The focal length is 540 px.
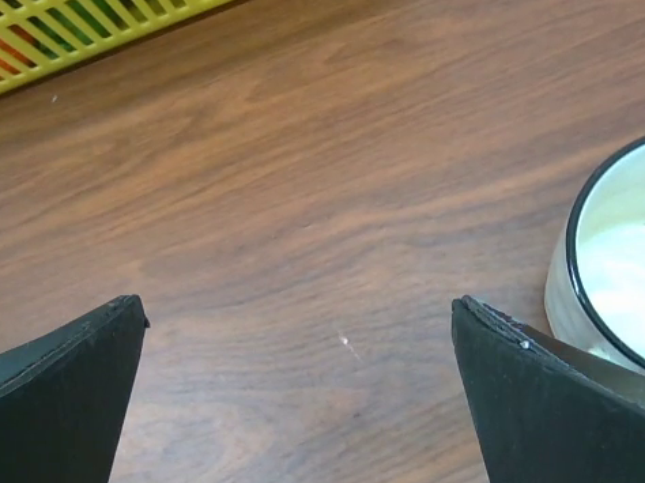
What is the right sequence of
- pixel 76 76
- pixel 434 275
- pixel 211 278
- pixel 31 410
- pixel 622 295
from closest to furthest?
pixel 31 410, pixel 622 295, pixel 434 275, pixel 211 278, pixel 76 76

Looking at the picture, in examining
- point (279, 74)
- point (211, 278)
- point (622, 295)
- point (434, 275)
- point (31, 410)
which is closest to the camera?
point (31, 410)

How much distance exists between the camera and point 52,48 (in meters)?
0.354

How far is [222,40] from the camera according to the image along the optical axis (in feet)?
1.185

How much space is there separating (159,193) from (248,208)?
0.063 metres

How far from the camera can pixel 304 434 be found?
26.5cm

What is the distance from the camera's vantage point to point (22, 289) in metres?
0.337

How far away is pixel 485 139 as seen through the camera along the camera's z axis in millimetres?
291

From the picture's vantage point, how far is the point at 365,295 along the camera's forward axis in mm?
280

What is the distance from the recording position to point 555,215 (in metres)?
0.269

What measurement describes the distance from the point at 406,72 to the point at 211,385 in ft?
0.689

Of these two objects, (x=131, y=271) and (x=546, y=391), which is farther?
(x=131, y=271)

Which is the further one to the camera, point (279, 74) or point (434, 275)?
point (279, 74)

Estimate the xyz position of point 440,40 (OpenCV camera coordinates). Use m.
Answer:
(0.069, -0.119, 0.319)

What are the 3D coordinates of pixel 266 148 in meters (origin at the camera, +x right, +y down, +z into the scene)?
(-0.035, -0.056, 0.324)

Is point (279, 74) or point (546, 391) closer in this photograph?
point (546, 391)

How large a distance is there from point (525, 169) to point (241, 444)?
0.203m

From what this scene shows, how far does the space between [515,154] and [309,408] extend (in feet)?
0.554

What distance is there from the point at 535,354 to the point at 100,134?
0.340 m

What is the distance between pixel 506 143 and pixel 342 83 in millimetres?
104

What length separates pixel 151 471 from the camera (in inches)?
10.94

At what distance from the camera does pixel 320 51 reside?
0.337 metres

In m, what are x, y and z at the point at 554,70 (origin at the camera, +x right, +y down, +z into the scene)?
(0.126, -0.093, 0.294)
